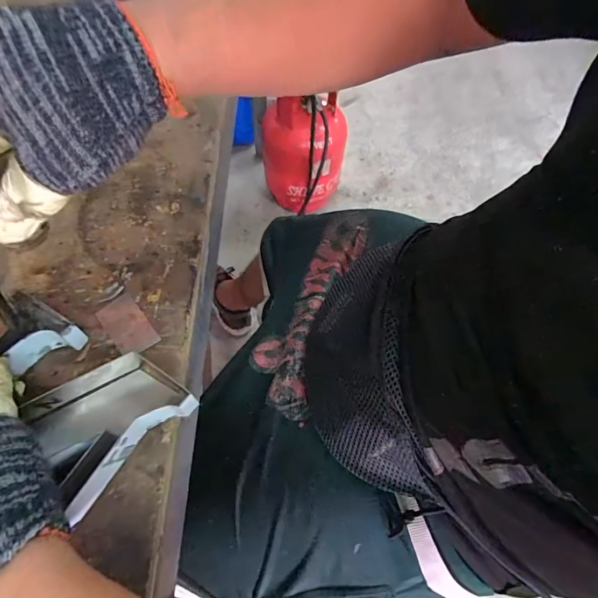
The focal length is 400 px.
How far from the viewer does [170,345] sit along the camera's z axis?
0.881 ft

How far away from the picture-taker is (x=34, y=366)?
0.257 metres

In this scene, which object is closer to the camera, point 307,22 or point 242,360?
point 307,22

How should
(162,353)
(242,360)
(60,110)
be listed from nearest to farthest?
1. (60,110)
2. (162,353)
3. (242,360)

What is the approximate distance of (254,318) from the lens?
112.8 cm

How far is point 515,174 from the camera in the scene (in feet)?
4.722

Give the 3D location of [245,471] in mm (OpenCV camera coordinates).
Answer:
(-50, 163, 379)

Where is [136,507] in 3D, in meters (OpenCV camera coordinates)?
(-0.091, 0.116, 0.225)

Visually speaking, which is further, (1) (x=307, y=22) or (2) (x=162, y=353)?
(2) (x=162, y=353)

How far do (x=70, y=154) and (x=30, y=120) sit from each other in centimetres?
1.9

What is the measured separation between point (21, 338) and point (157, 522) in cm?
13.4

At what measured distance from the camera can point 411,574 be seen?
33.7 centimetres

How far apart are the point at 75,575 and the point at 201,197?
0.255 m

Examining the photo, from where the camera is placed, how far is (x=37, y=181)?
190mm

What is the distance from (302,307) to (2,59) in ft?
1.151

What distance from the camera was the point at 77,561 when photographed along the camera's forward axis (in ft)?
0.530

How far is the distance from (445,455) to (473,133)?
1507 millimetres

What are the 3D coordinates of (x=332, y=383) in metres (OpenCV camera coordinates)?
(0.030, 0.076, 0.365)

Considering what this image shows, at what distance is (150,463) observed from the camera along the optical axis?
0.772ft

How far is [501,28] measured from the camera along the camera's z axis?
0.867 feet

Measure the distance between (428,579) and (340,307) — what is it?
0.246 m

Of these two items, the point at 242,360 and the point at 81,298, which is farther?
the point at 242,360

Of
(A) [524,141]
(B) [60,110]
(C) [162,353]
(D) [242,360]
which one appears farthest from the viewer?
(A) [524,141]
